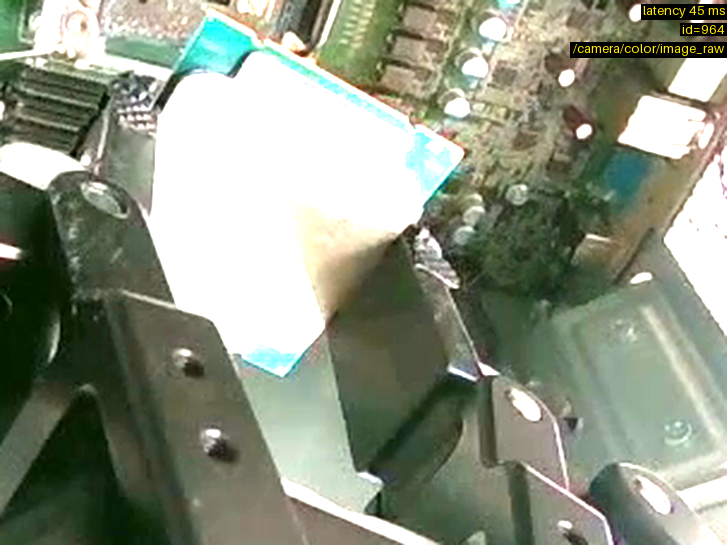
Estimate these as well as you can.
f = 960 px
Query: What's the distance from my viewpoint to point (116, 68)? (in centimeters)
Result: 30.6cm
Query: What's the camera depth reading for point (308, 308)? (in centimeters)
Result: 14.8cm
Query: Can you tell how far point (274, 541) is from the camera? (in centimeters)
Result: 7.1cm
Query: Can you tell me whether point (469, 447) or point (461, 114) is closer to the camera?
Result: point (469, 447)
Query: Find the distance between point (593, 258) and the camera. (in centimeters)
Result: 34.7cm
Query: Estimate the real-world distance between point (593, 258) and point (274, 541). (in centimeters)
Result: 28.9cm
